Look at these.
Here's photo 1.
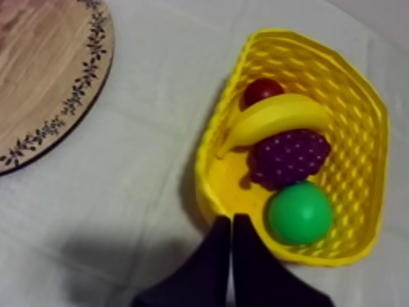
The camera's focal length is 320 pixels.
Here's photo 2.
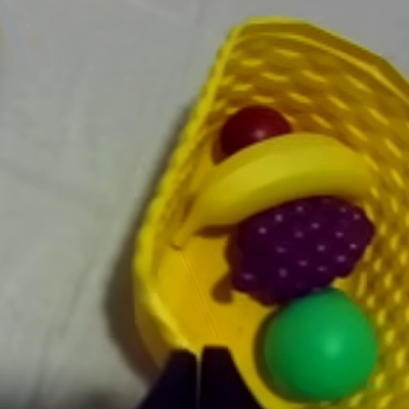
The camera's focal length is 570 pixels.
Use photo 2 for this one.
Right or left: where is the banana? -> Right
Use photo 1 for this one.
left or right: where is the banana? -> Right
